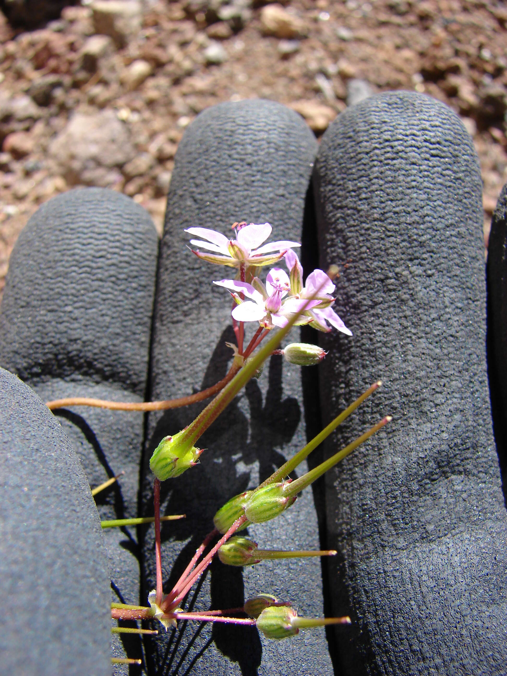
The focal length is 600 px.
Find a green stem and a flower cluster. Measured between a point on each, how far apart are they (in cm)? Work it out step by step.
Green stem: pixel (238, 382), depth ~ 6.0 cm
Flower cluster: pixel (276, 284), depth ~ 7.2 cm
Gap in the image plane ~ 1.2 cm
Depth gap = 7.2 - 6.0 = 1.2 cm
Straight-line distance = sqrt(gap in the image plane**2 + depth gap**2) = sqrt(1.2**2 + 1.2**2) = 1.7 cm
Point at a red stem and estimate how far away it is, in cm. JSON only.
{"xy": [157, 541], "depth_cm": 7.0}
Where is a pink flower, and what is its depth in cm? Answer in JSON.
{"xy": [240, 246], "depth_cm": 7.2}
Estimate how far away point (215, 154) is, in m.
0.10
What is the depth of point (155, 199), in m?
0.14
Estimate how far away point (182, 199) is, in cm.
9.6
